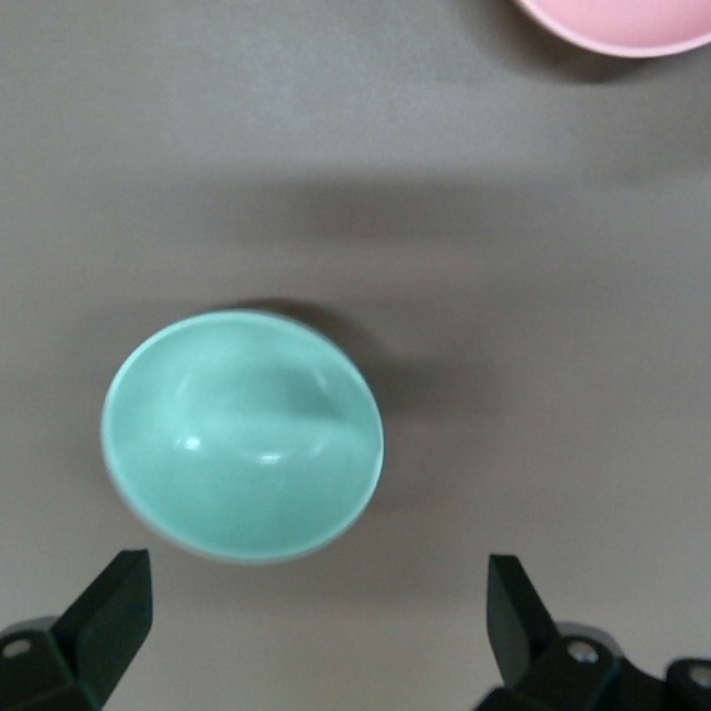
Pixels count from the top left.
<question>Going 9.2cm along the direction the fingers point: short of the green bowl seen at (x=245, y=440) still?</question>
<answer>Yes.</answer>
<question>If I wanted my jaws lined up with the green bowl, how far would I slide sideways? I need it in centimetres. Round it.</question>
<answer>Left by 5cm.</answer>
